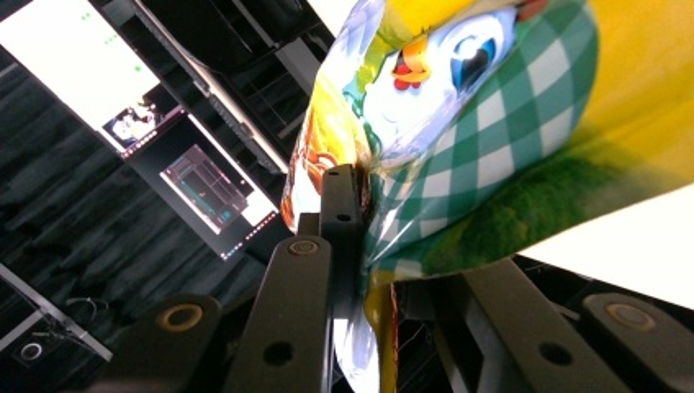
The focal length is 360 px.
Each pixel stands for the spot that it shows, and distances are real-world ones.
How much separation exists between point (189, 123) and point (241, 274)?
884mm

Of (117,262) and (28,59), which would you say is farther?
(117,262)

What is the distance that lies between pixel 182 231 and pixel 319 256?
204.2 centimetres

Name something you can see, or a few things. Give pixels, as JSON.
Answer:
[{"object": "bag", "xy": [457, 123]}]

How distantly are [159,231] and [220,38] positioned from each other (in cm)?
120.8

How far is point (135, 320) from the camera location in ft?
6.166

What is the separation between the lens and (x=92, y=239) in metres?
1.807

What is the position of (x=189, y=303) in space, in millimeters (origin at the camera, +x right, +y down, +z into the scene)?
(-28, 19, 63)

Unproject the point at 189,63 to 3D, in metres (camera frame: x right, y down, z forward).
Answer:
(-0.613, -0.520, 1.377)

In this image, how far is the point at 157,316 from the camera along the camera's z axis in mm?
59

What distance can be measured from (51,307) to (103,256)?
0.313 metres

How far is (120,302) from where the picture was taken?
73.04 inches

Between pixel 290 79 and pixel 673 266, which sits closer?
pixel 673 266

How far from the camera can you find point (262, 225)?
5.478ft

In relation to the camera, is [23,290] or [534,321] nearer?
[534,321]

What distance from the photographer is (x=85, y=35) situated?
1.431 m

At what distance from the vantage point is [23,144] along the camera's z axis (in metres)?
1.715

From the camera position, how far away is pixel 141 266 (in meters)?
1.873
